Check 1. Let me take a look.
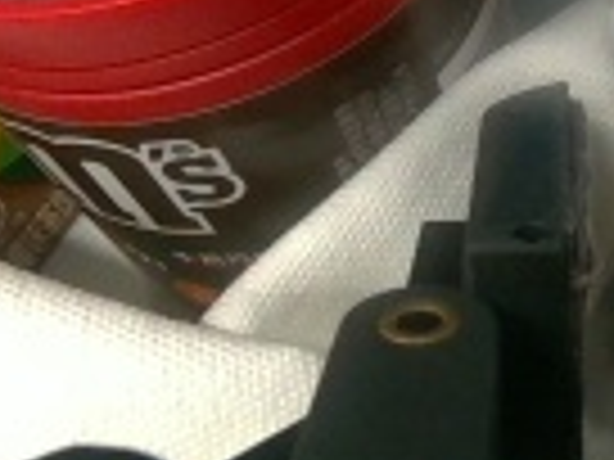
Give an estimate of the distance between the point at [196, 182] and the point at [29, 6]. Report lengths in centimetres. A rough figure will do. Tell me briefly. Looks like 3 cm.
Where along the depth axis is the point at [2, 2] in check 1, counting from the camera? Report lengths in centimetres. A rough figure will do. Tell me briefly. 9 cm.
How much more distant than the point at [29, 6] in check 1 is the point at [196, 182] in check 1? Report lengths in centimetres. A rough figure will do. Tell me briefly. The gap is 2 cm.
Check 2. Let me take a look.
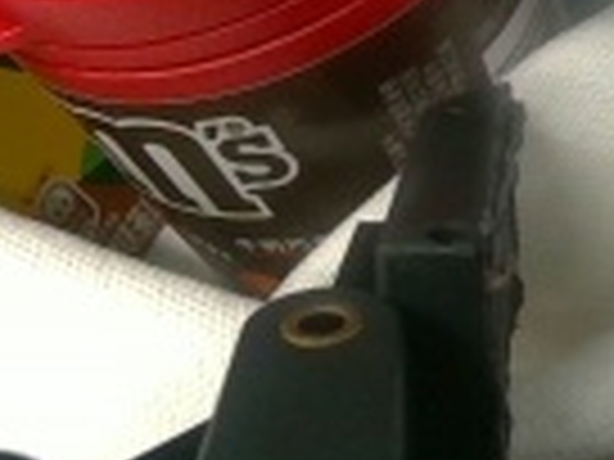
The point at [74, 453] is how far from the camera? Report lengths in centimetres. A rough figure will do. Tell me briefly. Roughly 11 cm from the viewpoint.
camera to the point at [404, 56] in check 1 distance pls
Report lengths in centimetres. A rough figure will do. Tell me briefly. Its depth is about 10 cm.
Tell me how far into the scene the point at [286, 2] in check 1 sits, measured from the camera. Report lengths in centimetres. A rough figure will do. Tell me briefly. Its depth is about 9 cm.
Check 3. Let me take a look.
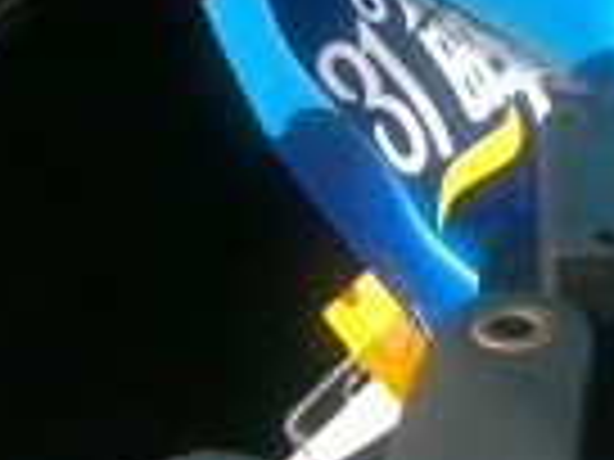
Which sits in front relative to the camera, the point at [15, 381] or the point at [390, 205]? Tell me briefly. It's the point at [390, 205].
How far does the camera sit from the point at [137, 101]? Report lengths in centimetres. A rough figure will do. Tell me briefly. The point at [137, 101] sits about 128 cm away.
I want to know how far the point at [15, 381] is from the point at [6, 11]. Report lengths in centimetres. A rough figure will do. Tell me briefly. It's about 46 cm.
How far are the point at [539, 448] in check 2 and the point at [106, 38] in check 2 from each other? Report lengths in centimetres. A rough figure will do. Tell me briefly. About 5 cm.
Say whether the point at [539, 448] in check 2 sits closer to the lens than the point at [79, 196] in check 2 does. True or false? true
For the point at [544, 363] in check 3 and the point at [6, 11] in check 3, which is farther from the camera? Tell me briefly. The point at [6, 11] in check 3 is the farther one.
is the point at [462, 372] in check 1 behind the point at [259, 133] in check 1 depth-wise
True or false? false
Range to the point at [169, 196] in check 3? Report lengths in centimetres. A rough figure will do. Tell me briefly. It's about 132 cm away.
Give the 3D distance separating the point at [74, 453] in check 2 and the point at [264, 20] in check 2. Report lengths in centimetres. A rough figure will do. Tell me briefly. Somewhere around 5 cm.
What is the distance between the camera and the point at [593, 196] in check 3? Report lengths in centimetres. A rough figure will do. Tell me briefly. 8 cm, roughly.
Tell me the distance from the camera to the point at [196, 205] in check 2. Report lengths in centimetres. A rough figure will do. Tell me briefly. Roughly 12 cm from the viewpoint.
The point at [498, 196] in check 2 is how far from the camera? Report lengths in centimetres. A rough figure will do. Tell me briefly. The depth is 7 cm.
